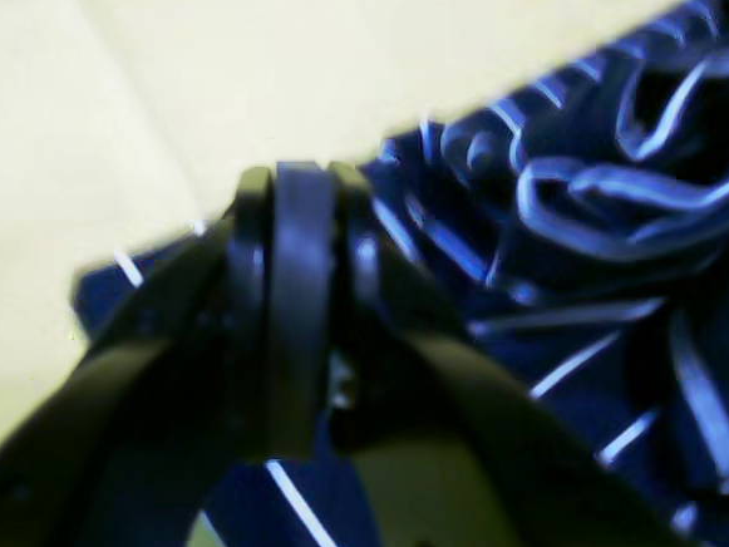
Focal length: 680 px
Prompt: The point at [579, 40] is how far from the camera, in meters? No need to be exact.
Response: 0.30 meters

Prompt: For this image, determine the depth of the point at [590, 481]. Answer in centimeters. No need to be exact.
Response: 7 centimeters

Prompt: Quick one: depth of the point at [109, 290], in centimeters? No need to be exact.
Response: 21 centimeters

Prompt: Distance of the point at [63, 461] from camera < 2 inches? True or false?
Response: false

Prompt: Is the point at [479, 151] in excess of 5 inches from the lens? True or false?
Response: true

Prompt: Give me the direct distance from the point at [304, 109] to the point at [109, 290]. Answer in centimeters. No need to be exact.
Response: 10 centimeters

